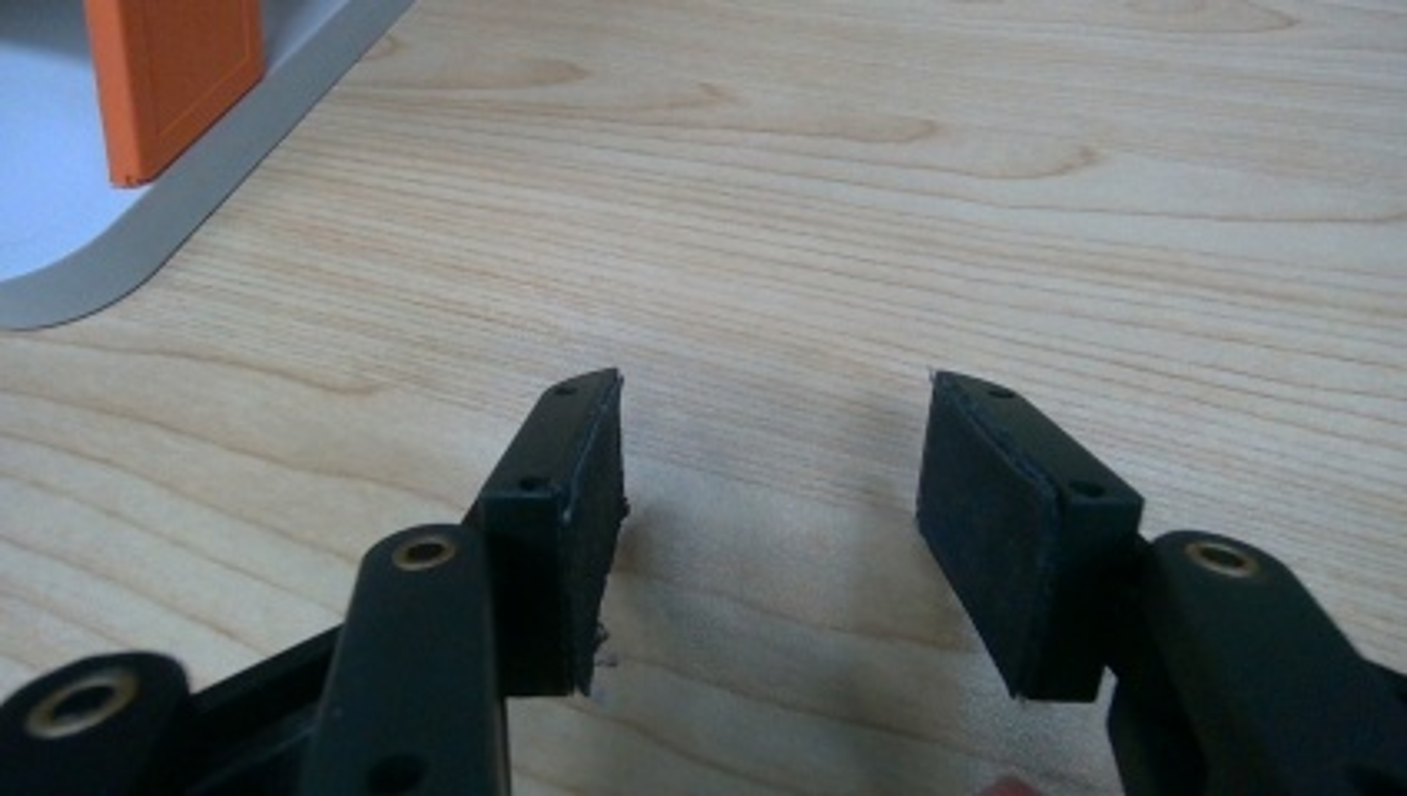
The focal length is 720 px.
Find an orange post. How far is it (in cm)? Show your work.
Pixel: (177, 48)
Edges: (101, 93), (260, 78)
Size in the image = √((260 - 101)² + (93 - 78)²) = 160 px
Physical size ≈ 3.0 cm
Depth = focal length × physical size / size in the image = 720 × 3.0 / 160 = 13.5 cm
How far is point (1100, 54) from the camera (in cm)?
17.1
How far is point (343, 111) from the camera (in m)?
0.168
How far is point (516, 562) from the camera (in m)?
0.069
